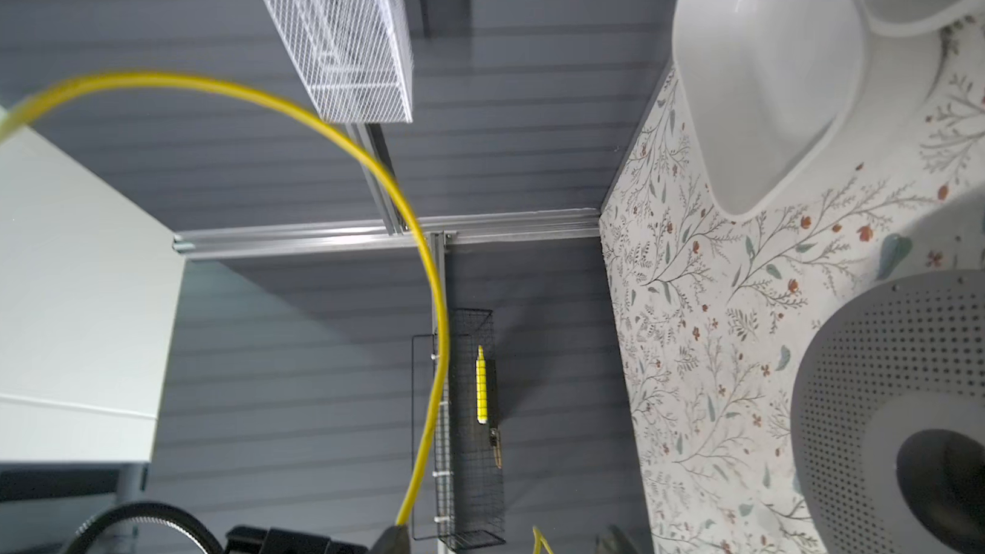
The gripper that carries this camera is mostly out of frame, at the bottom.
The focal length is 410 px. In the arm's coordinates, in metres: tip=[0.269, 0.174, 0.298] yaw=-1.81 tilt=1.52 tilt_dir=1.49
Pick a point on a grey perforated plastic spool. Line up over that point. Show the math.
Grey perforated plastic spool: at (978, 352)
Going straight down, the gripper lands: right of the image
Gap right in the image ≈ -0.078 m
Gap up in the image ≈ -0.022 m
Image right, in the arm's axes = (cos(yaw), sin(yaw)) = (cos(-1.81), sin(-1.81)) = (-0.237, -0.972)
Image up, in the arm's axes = (-sin(yaw), cos(yaw)) = (0.972, -0.237)
Move = gap right × image right + gap up × image up = -0.078 × (-0.237, -0.972) + (-0.022) × (0.972, -0.237) = (-0.003, 0.081) m
Goal = tip + move = (0.269, 0.174) + (-0.003, 0.081) = (0.266, 0.255) m
Length of the move = √((-0.003)² + 0.081²) = 0.081 m
Already lined up (within 0.02 m)? 0.081 ≥ 0.02, so no
